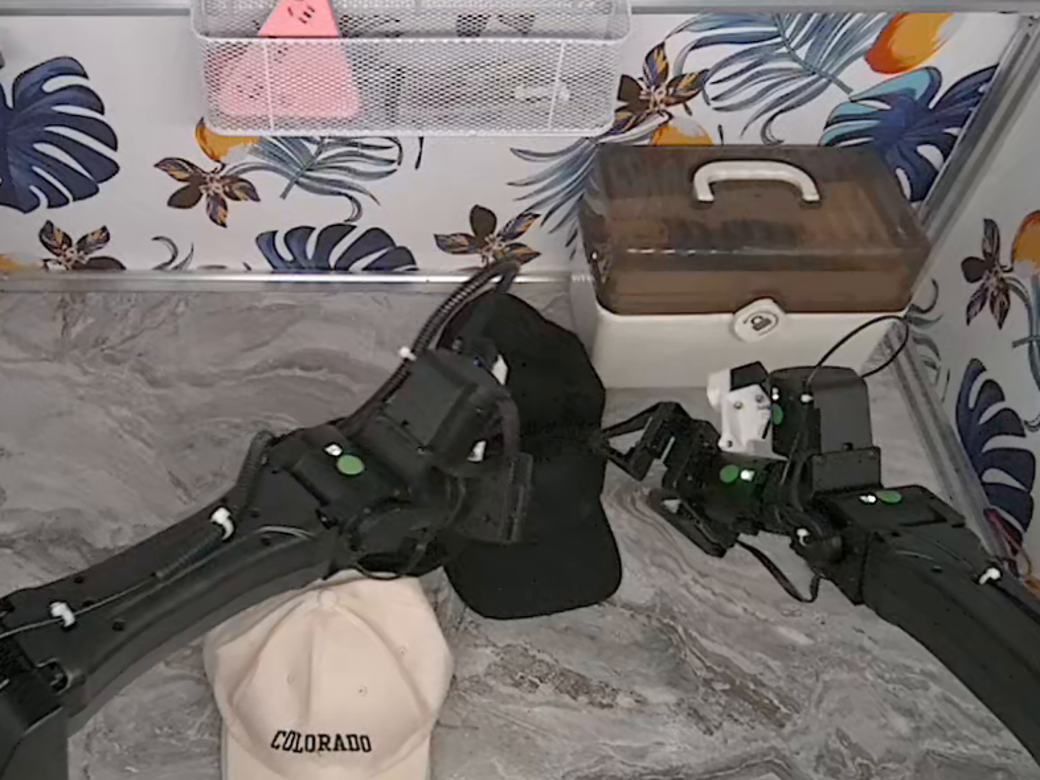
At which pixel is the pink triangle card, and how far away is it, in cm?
(290, 70), 88.5 cm
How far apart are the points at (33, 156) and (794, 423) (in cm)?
86.8
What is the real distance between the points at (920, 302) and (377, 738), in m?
0.90
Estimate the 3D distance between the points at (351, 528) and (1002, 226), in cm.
90.0
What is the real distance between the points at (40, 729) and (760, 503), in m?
0.54
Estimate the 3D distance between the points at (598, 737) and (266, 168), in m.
0.70
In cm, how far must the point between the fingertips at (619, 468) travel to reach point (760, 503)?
15.3
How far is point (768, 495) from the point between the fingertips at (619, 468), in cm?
16.2
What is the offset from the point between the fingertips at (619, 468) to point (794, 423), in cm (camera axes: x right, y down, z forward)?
7.9, -4.5, -17.5
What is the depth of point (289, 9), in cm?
89.8
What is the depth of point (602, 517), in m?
1.02
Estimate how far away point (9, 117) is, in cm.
108.7
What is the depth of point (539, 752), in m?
0.88
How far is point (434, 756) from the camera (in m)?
0.86
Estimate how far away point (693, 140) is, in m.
1.11
